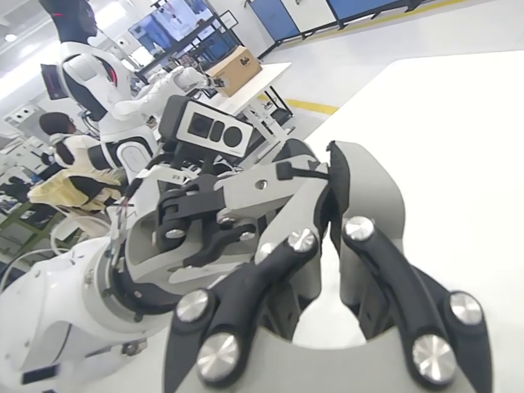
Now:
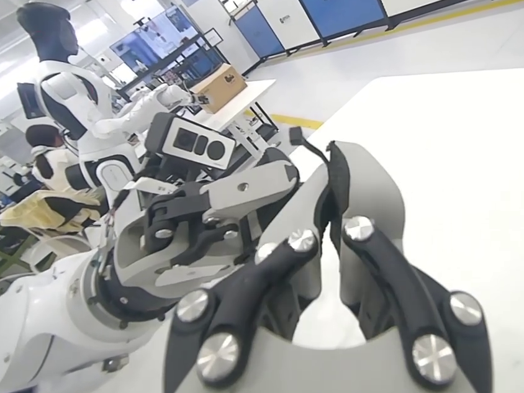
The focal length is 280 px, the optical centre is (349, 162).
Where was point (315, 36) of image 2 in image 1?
[331, 18]
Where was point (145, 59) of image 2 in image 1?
[162, 41]
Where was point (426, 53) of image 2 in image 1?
[447, 36]
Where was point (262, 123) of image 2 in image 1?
[276, 107]
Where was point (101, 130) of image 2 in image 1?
[120, 111]
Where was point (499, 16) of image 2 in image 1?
out of view
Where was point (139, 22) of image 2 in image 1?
[156, 4]
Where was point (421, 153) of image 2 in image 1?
[447, 140]
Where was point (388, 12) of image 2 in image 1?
out of view
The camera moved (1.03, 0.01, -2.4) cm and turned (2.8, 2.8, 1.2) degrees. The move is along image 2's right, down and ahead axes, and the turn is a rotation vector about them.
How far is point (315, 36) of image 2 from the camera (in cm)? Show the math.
In image 1: (331, 18)
Lens distortion: small
Corrected for the turn = (331, 18) rotated by (-2.8, -2.8, -1.2) degrees = (315, 35)
Shift in y = 35 - 36 = -1 px, too small to triangulate
Estimated depth ≈ 413.5 cm
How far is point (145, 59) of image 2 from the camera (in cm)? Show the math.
In image 1: (162, 41)
Lens distortion: small
Corrected for the turn = (162, 41) rotated by (-2.8, -2.8, -1.2) degrees = (143, 57)
Shift in x = 143 - 145 = -2 px, too small to triangulate
Estimated depth ≈ 390.6 cm
